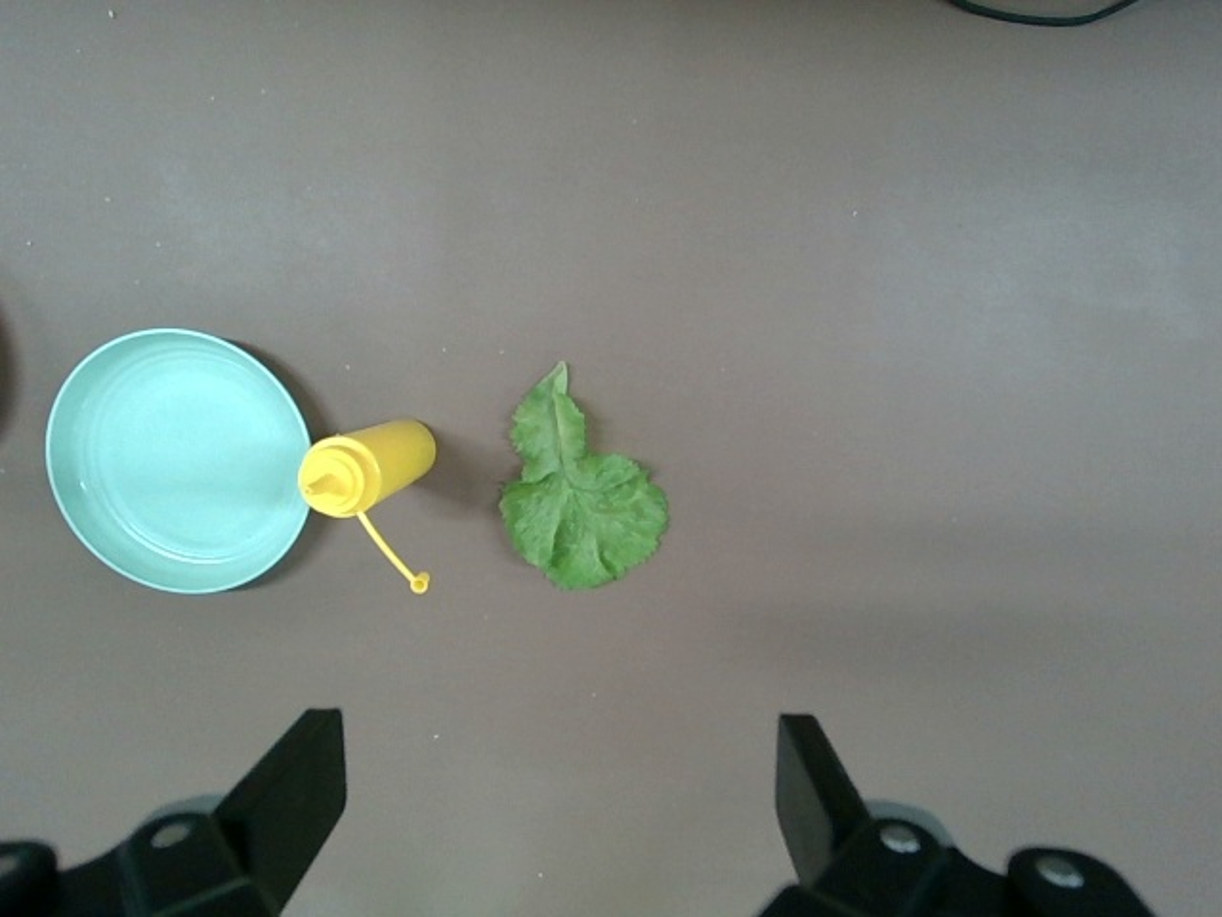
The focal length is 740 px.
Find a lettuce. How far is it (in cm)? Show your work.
Pixel: (579, 501)
Opposite edges: (512, 419), (627, 572)
Apparent size = √((627 − 512)² + (572 − 419)²) = 191 px
Actual size ≈ 14.6 cm
Distance = focal length × actual size / apparent size = 740 × 14.6 / 191 = 56.6 cm
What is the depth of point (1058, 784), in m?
0.600
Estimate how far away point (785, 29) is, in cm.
51.3
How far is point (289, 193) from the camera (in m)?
0.534
